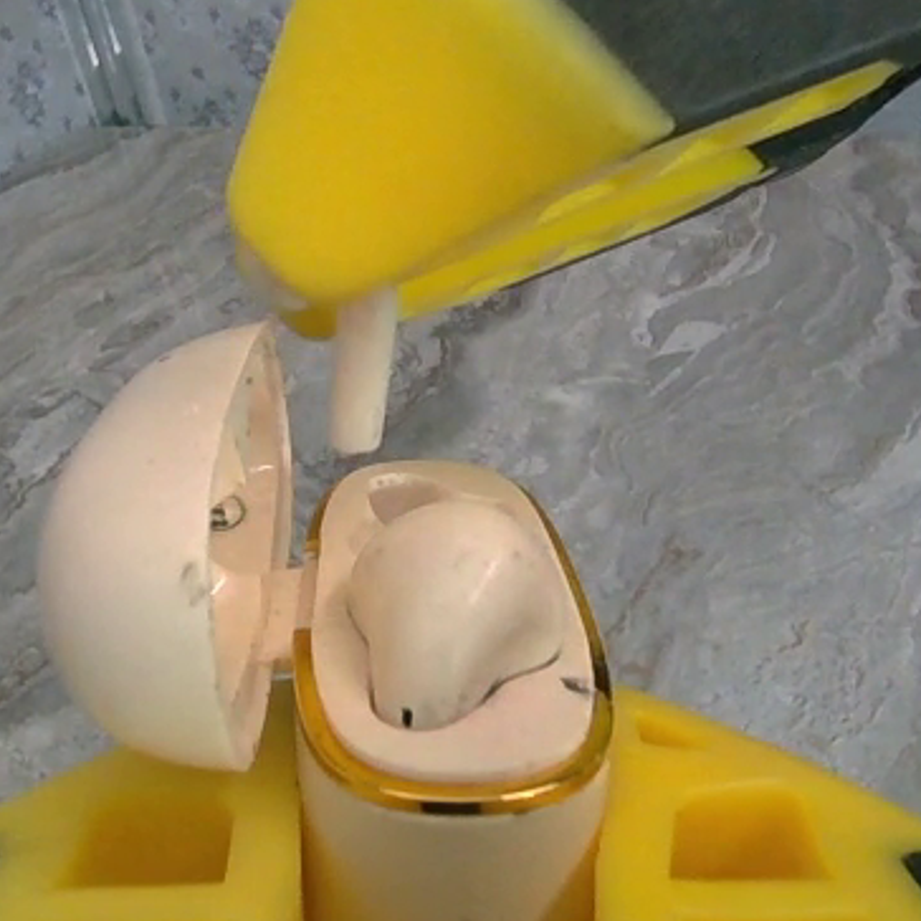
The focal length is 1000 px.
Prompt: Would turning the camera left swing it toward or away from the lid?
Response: toward

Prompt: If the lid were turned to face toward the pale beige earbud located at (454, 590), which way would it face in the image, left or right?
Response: right

